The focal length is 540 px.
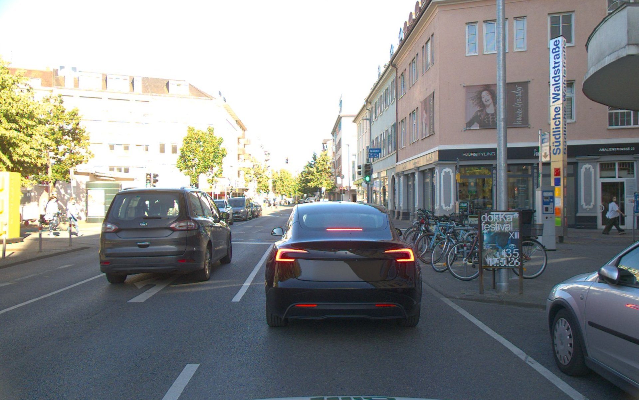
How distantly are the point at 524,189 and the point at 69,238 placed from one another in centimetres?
2093

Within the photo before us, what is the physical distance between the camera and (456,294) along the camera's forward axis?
854 centimetres

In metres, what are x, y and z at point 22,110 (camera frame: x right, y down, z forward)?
(-11.61, -3.16, 20.62)

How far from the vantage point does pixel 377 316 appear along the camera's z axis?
5.64m

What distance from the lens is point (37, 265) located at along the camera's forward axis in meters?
14.1

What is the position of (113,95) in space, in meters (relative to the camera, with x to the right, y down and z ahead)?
(-30.73, -14.07, 78.28)

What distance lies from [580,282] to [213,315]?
4351 mm

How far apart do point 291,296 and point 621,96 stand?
10505 mm

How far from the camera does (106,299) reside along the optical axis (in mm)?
8371

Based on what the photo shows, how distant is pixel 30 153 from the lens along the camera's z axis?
67.3ft

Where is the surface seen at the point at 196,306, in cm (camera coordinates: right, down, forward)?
(-185, 150, 775)

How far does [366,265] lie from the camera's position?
570 centimetres

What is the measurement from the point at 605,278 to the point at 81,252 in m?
16.6

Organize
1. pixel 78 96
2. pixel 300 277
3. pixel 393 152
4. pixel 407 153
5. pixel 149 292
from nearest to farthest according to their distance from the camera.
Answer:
pixel 300 277 → pixel 149 292 → pixel 407 153 → pixel 393 152 → pixel 78 96

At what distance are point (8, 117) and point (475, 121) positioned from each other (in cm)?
2060

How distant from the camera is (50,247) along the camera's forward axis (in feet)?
59.6

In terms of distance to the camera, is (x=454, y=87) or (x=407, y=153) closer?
(x=454, y=87)

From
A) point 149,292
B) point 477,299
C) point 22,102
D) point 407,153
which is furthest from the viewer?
point 407,153

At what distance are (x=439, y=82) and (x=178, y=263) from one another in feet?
69.7

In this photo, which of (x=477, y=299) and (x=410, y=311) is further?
(x=477, y=299)

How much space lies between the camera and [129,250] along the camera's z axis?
896cm

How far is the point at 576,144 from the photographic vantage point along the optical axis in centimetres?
2530
